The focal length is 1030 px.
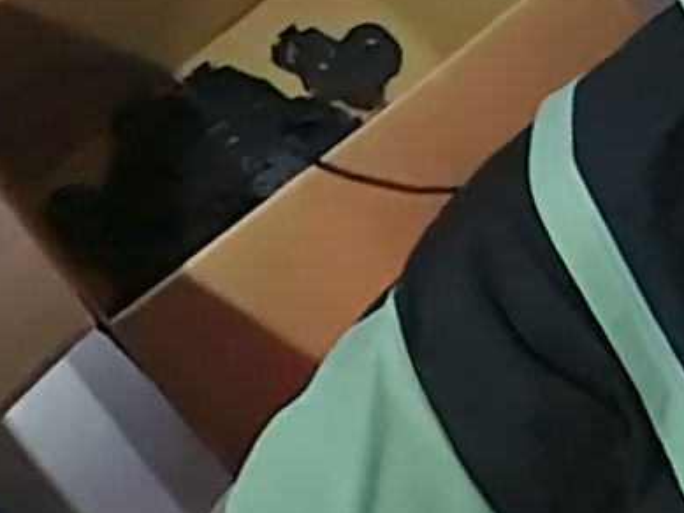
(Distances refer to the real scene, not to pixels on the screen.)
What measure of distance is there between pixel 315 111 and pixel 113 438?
1.487 ft

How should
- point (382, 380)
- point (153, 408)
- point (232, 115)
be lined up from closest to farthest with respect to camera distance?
point (382, 380) → point (153, 408) → point (232, 115)

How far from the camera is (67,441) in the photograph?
1024 millimetres

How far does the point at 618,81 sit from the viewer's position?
0.548m

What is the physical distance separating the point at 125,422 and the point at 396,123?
463mm

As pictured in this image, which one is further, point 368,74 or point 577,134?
point 368,74

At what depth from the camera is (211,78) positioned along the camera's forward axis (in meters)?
1.248

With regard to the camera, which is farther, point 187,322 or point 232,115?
point 232,115

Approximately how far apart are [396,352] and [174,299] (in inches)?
11.56

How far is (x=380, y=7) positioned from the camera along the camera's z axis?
4.195ft

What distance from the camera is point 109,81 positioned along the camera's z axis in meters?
1.208

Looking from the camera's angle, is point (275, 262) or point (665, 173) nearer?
point (665, 173)

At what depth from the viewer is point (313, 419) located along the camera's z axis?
1.690ft

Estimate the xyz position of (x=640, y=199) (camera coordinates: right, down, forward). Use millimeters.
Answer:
(139, -27, 499)

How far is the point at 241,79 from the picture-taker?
1.241 m

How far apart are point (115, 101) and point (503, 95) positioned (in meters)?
0.559

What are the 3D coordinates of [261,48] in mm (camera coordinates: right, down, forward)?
(-100, -256, 1267)

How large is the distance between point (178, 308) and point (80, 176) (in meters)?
0.465

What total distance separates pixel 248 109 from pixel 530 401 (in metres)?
0.786

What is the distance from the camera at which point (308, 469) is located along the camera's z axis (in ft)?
1.634

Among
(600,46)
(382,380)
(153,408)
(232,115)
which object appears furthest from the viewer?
(232,115)

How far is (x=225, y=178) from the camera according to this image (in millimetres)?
1154

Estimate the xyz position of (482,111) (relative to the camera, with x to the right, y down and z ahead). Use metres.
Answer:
(0.108, -0.112, 0.815)
